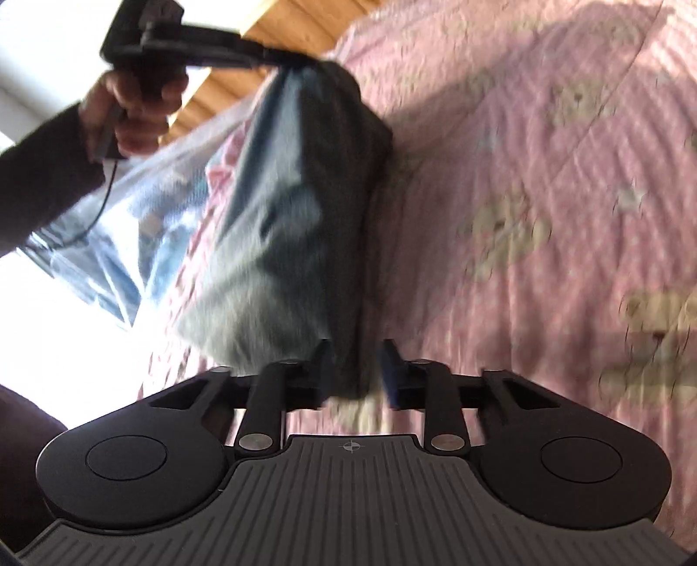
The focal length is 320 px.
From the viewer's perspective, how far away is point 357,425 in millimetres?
153

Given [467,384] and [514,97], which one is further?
[514,97]

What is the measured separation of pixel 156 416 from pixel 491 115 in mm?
231

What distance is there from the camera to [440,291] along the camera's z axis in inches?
6.04

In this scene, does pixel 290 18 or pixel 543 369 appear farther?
pixel 290 18

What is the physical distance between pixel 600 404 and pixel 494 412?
50 millimetres

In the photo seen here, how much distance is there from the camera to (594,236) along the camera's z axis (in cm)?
10.7

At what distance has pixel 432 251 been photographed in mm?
168

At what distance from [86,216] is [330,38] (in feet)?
3.437

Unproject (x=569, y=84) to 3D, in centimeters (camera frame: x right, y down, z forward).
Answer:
(13.6, -12.5, 14.4)

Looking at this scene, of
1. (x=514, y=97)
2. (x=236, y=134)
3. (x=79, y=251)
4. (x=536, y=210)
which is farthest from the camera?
(x=79, y=251)

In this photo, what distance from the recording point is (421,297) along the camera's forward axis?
0.161 m

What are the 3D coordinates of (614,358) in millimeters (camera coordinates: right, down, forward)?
(91, 27, 85)

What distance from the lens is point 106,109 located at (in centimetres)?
18.3

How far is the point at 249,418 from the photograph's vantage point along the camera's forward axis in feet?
0.220

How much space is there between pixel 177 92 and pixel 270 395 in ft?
0.880

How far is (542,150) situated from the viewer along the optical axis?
14.2cm

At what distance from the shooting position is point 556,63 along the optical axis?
0.516ft

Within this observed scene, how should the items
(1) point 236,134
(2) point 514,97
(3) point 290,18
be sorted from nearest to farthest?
(2) point 514,97 < (3) point 290,18 < (1) point 236,134

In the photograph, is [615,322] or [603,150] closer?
[615,322]

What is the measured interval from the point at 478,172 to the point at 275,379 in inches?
6.03

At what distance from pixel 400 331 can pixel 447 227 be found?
0.198 feet

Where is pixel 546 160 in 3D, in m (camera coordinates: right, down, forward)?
(0.098, -0.063, 0.139)
